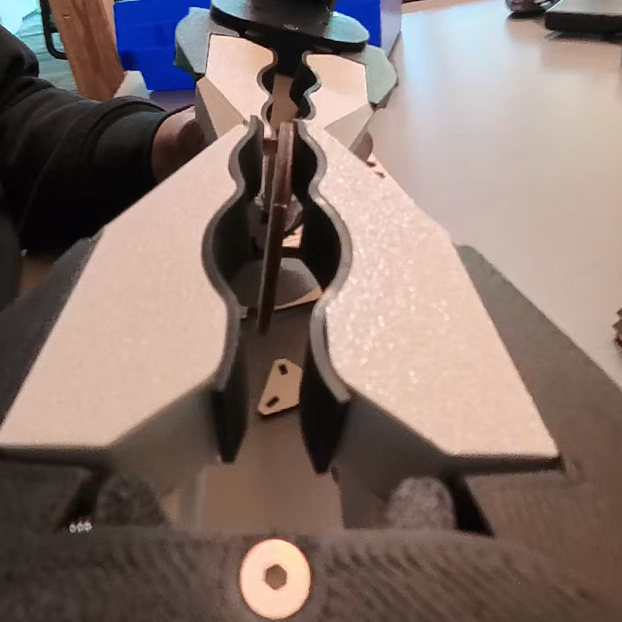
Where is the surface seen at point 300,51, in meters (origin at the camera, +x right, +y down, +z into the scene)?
(-0.004, -0.110, 0.225)

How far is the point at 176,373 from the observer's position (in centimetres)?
7.5

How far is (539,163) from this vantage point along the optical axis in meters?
0.367

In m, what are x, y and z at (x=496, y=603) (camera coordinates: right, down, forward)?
(0.015, 0.023, 0.056)

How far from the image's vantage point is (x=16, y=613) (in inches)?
2.10

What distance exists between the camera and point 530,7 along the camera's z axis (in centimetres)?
61.2

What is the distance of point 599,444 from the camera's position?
0.072 metres

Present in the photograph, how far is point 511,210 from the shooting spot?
0.332 m

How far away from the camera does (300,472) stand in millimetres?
224

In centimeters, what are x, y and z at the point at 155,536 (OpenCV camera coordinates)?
(-1.4, 1.9, 5.8)

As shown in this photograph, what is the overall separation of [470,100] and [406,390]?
1.468ft

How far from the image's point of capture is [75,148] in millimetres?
332

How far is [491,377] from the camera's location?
0.077 meters
